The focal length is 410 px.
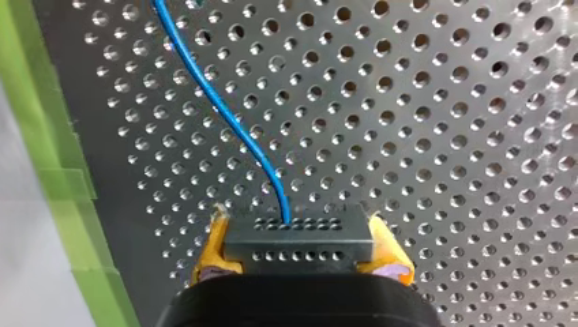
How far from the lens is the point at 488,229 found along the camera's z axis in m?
0.27

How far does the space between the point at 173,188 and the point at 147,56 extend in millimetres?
91

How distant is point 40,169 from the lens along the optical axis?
0.977 ft

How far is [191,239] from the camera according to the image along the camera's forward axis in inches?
12.08

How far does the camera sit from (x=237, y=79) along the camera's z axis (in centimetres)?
24.7

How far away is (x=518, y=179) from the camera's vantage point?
0.25 meters

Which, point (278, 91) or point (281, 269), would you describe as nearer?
point (281, 269)

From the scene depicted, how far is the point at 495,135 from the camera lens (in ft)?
0.81

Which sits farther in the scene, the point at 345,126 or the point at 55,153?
the point at 55,153

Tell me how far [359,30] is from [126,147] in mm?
170

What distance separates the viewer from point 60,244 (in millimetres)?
329

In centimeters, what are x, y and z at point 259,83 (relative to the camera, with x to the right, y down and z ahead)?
(-1.9, -5.5, 24.8)

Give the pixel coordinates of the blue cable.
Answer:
(225,113)

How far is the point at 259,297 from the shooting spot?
0.08 meters

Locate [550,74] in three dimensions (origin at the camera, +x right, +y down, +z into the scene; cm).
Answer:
(14.0, -5.4, 22.2)

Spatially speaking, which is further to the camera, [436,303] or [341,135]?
[436,303]

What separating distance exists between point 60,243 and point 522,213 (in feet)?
1.11

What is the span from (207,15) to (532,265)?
261 millimetres

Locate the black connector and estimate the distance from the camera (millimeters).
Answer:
(300, 248), 111 millimeters
